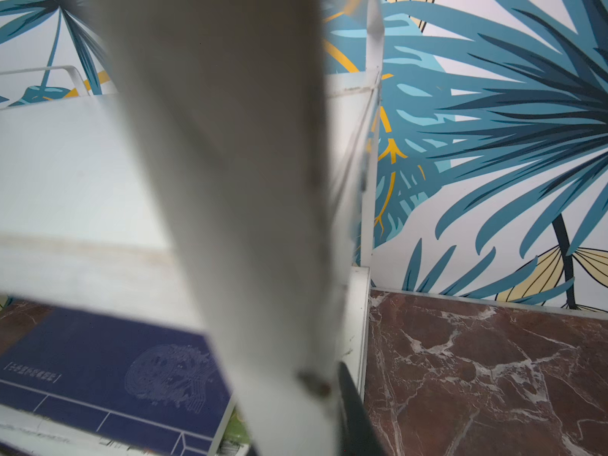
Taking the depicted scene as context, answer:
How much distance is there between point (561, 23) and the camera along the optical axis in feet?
0.87

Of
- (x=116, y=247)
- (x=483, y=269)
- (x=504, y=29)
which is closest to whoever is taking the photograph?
(x=116, y=247)

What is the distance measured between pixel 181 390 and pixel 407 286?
431 millimetres

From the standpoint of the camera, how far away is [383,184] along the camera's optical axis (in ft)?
1.33

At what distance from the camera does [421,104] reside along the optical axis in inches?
13.34

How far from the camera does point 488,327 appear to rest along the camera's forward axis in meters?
0.39

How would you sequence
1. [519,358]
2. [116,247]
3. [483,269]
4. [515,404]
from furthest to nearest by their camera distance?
[483,269], [519,358], [515,404], [116,247]

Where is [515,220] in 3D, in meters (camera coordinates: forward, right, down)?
(0.377, 0.323, -0.011)

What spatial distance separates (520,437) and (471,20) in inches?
17.62

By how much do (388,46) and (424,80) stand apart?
6.1 centimetres

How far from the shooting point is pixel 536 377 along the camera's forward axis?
1.078 ft

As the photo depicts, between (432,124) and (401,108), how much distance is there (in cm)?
4.8

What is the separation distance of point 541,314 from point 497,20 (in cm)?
40.2

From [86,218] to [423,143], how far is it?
393mm

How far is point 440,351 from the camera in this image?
0.37 metres

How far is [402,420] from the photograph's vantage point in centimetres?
31.1

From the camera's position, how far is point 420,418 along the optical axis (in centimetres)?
31.1

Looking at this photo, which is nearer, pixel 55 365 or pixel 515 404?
pixel 55 365

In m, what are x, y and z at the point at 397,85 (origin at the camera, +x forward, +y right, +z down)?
(0.336, 0.126, -0.179)

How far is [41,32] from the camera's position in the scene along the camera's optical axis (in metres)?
0.43

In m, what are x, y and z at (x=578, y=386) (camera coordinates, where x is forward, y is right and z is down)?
(0.314, 0.350, 0.188)

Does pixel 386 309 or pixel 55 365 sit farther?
pixel 386 309
